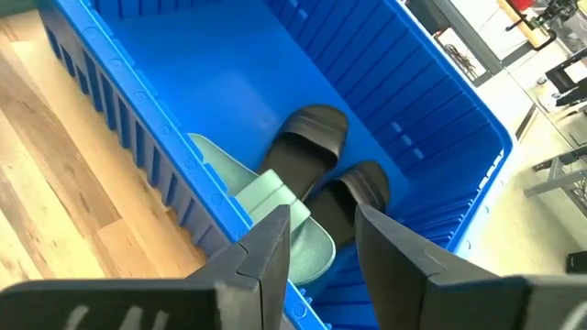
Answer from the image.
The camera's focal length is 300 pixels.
Input: Tell me if the sage green slide seen at (261,192) is further right than the fingers.
Output: Nope.
Input: how far to the black slide seen at (303,156) from the fingertips
Output: 0.365 m.
Input: How far does the hand need to go straight ahead to be even with the sage green slide seen at (261,192)?
Output: 0.218 m.
